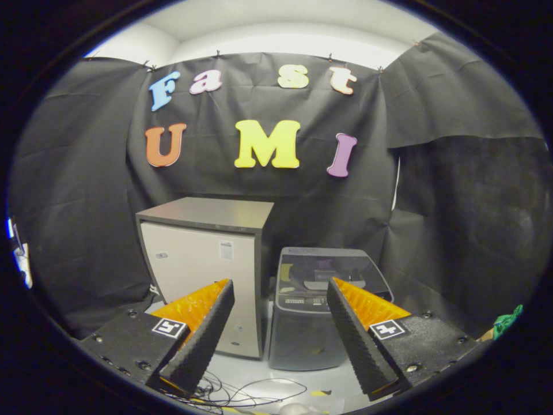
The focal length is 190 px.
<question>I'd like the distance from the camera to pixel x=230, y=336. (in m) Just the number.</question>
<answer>0.538</answer>
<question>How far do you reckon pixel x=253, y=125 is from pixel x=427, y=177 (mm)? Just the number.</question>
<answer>999</answer>
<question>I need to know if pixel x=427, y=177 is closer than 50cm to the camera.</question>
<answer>no</answer>
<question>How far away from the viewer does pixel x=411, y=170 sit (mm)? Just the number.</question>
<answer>833</answer>
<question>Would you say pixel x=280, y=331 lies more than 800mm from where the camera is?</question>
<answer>no</answer>
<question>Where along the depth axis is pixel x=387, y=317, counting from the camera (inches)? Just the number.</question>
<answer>2.9</answer>
